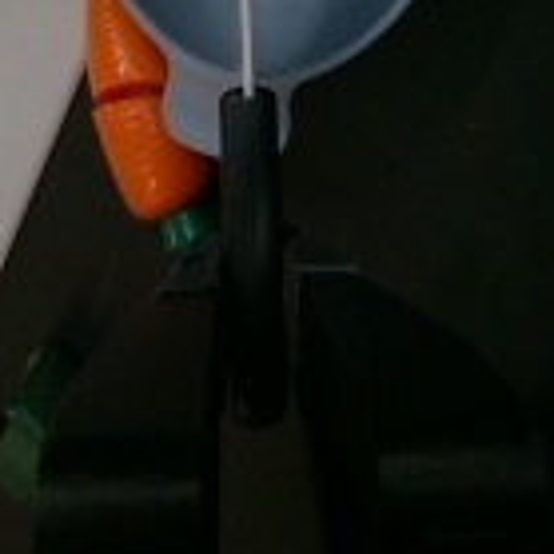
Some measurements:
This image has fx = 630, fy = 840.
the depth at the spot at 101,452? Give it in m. 0.07
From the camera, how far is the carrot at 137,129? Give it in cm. 22
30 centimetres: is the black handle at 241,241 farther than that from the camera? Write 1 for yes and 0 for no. 0
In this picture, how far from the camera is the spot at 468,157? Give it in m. 0.24
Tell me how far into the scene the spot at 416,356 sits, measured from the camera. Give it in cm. 9
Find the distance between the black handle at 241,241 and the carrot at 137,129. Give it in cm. 11
